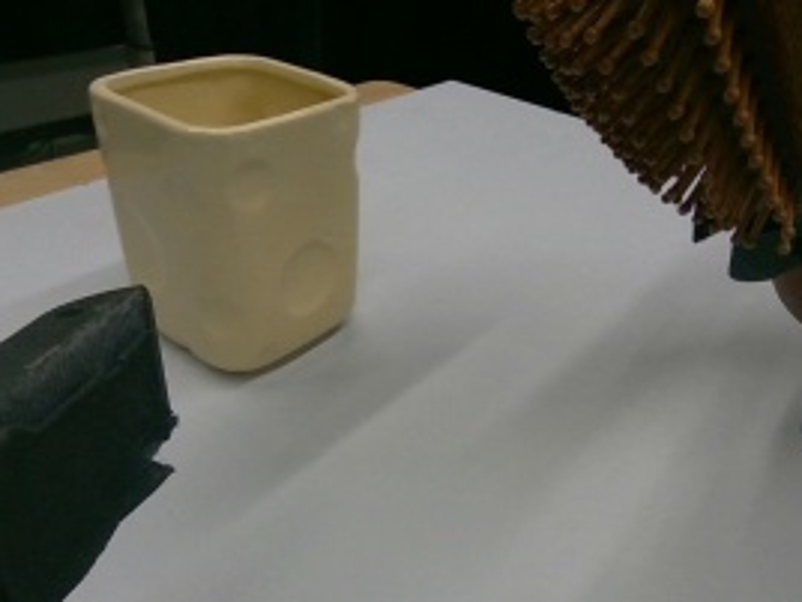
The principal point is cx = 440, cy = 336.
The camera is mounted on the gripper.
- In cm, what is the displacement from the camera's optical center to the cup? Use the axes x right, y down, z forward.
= (-7.3, -4.7, 22.8)
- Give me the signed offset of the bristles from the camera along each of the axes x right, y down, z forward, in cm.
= (4.7, -5.4, 14.1)
